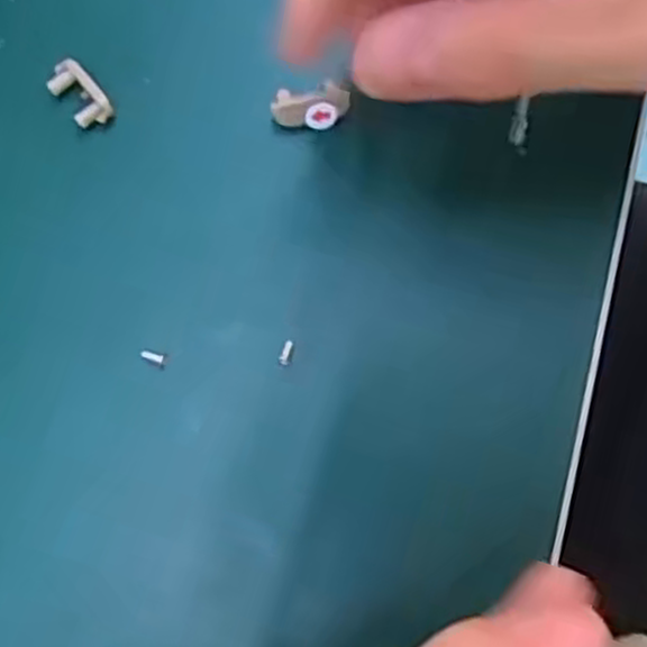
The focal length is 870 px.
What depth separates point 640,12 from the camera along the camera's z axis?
0.536ft

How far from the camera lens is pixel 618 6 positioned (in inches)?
6.43

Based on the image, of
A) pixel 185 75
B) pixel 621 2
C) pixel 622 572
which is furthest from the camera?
pixel 622 572

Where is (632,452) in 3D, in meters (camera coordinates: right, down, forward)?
(0.121, 0.050, 0.348)

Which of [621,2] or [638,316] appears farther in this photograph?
[638,316]

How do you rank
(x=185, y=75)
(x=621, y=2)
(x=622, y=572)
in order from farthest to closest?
(x=622, y=572) > (x=185, y=75) > (x=621, y=2)

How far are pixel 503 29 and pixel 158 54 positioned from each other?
0.331 feet

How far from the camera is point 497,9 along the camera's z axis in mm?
168

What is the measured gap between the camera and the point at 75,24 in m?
0.231

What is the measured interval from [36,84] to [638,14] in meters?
0.148

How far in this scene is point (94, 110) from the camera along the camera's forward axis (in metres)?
0.216

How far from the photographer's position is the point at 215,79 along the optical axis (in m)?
0.231

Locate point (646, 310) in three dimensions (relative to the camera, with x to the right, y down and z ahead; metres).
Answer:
(0.127, -0.005, 0.349)

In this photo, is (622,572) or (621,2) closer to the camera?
(621,2)

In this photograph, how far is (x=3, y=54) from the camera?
0.226 m

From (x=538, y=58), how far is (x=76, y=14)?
0.129 metres

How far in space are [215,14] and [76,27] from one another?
37mm

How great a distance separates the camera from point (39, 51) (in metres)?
0.228

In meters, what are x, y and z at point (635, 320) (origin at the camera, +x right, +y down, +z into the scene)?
(0.123, -0.001, 0.351)

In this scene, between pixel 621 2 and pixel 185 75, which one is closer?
pixel 621 2

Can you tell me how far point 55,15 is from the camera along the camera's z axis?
23.1 centimetres
